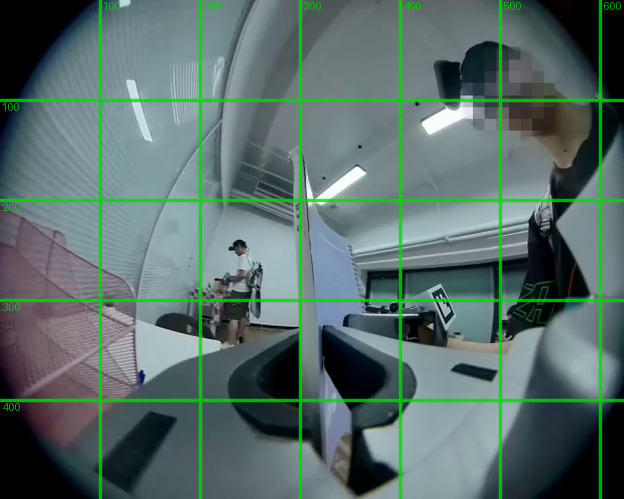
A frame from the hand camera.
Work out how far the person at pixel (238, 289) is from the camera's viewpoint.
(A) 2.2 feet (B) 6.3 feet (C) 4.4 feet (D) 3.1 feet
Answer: B
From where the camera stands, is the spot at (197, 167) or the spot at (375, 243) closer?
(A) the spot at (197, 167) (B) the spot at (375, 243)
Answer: A
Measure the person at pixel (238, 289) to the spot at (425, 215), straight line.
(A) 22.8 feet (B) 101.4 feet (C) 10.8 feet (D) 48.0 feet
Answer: C
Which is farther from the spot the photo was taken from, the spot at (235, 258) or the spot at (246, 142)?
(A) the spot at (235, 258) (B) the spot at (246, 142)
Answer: A
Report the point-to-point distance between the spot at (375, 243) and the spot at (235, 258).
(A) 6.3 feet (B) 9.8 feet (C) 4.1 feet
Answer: B
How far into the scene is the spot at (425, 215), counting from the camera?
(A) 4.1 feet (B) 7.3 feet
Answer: B
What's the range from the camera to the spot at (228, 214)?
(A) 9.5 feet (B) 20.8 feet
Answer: A
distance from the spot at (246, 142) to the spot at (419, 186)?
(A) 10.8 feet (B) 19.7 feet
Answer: A
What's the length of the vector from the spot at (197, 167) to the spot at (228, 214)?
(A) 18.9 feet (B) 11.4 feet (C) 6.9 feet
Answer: C
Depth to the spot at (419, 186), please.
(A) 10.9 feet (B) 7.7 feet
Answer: B
